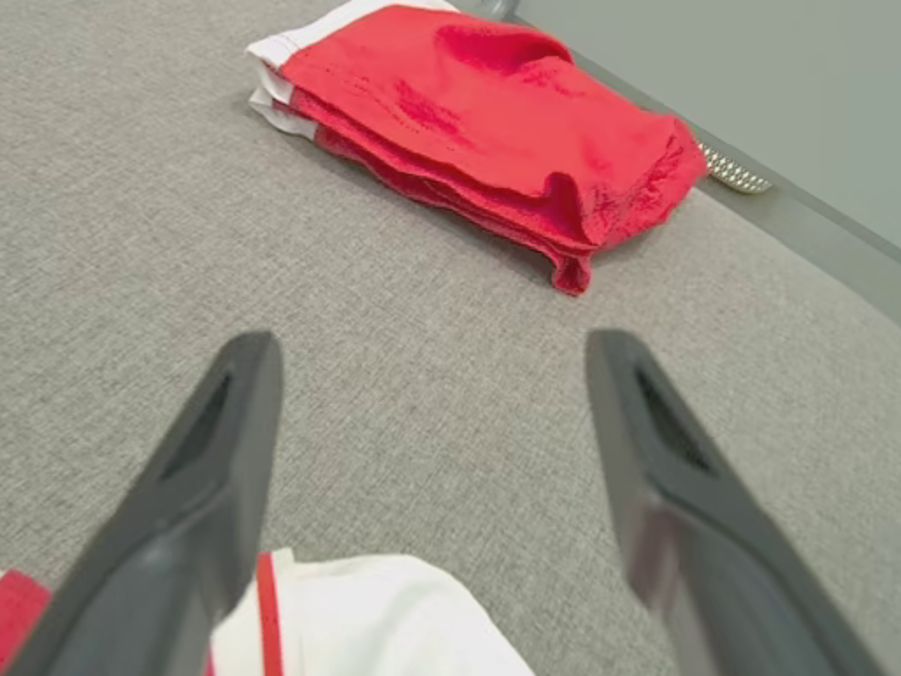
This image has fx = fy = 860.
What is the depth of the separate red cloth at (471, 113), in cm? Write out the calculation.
Physical size ≈ 16.2 cm
Edges: (319, 25), (657, 222)
Size in the image = √((657 - 319)² + (222 - 25)²) = 391 px
Distance from the camera = focal length · physical size / size in the image = 860 · 16.2 / 391 = 35.6 cm
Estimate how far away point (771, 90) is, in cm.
106.1
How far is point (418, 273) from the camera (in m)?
0.310
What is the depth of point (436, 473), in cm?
24.9
